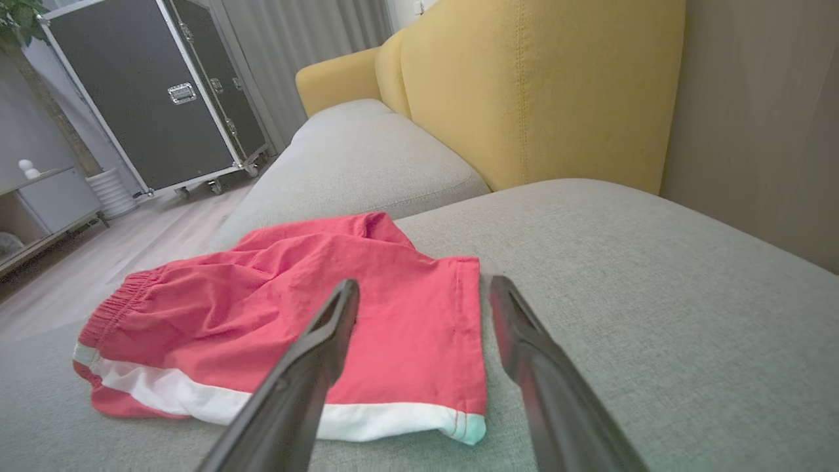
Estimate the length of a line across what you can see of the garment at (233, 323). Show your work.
True size: about 28.0 cm
Edge pixels: (89, 319), (480, 330)
Size in pixels = sqrt((480 - 89)^2 + (330 - 319)^2) = 391 px
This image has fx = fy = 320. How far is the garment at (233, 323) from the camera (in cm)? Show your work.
Depth = focal length * true size / size in pixels = 320 * 28.0 / 391 = 22.9 cm
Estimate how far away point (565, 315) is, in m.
0.233
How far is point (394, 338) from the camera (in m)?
0.227
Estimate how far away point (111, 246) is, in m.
1.959
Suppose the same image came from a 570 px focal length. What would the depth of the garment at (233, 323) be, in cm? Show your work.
Depth = focal length * true size / size in pixels = 570 * 28.0 / 391 = 40.8 cm
